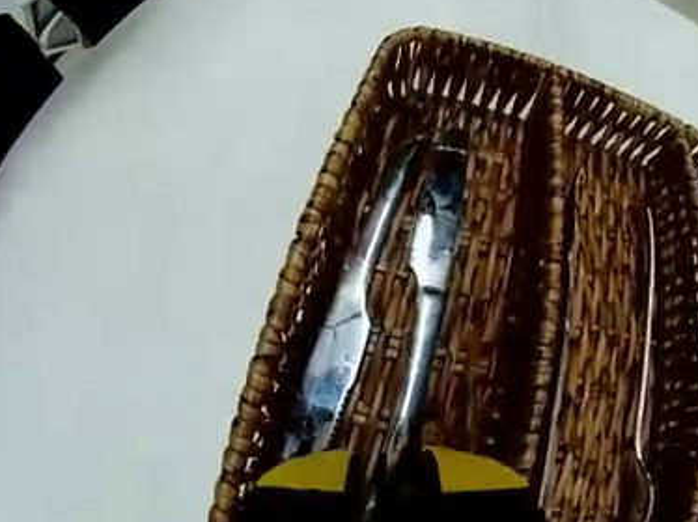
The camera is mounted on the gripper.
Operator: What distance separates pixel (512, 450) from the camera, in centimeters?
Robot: Close to 10.6 centimeters.
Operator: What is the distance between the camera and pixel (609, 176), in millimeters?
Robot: Around 186 millimeters.
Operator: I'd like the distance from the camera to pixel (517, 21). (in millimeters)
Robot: Its depth is about 260 millimeters.
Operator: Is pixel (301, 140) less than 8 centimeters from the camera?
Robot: No.
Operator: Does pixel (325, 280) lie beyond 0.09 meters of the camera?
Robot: Yes.
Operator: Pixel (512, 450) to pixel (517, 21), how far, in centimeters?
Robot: I'd say 31.5 centimeters.
